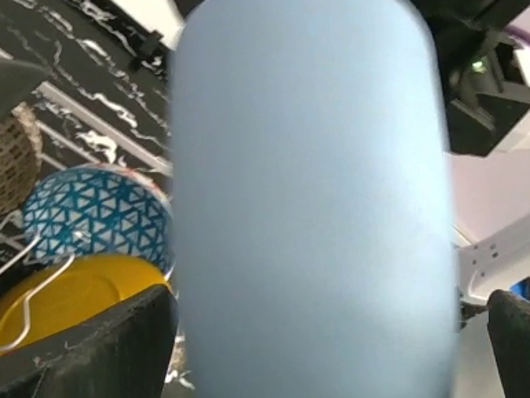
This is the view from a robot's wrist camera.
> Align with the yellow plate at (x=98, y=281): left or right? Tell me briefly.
Should be left.
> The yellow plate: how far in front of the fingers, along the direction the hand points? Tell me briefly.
Estimated 14.1 centimeters.
